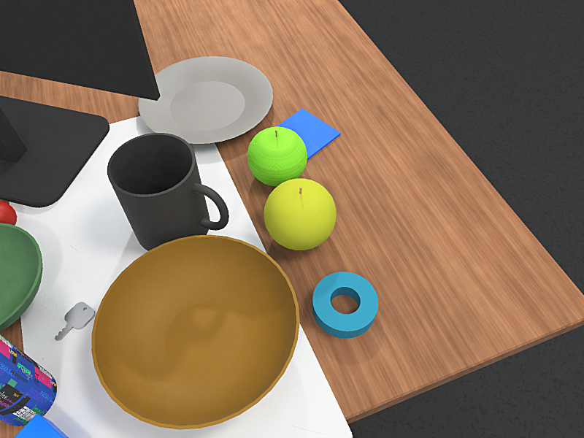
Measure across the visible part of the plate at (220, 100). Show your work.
Real size ~ 19.4 cm
Edges: (139, 100), (271, 100)
Apparent size = 271 - 139 = 132 px
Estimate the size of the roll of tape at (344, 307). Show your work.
Real size ~ 7.2 cm
Edges: (340, 337), (349, 272)
Apparent size = sqrt((349 - 340)**2 + (337 - 272)**2) = 66 px
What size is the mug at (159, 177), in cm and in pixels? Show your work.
Real size ~ 12.2 cm
Edges: (140, 136), (188, 236)
Apparent size = sqrt((188 - 140)**2 + (236 - 136)**2) = 111 px
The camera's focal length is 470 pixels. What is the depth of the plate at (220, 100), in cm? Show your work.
Depth = focal length * real size / apparent size = 470 * 19.4 / 132 = 69.1 cm
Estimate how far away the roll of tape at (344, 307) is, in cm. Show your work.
Depth = focal length * real size / apparent size = 470 * 7.2 / 66 = 51.3 cm
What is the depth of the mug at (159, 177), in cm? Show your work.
Depth = focal length * real size / apparent size = 470 * 12.2 / 111 = 51.7 cm
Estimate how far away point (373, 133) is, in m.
0.672
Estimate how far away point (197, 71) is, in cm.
73.8
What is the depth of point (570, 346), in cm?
123.6
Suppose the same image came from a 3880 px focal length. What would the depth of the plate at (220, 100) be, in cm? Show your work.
Depth = focal length * real size / apparent size = 3880 * 19.4 / 132 = 570.2 cm
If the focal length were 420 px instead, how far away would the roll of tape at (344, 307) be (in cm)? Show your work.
Depth = focal length * real size / apparent size = 420 * 7.2 / 66 = 45.8 cm
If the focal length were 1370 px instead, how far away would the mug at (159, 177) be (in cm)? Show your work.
Depth = focal length * real size / apparent size = 1370 * 12.2 / 111 = 150.6 cm
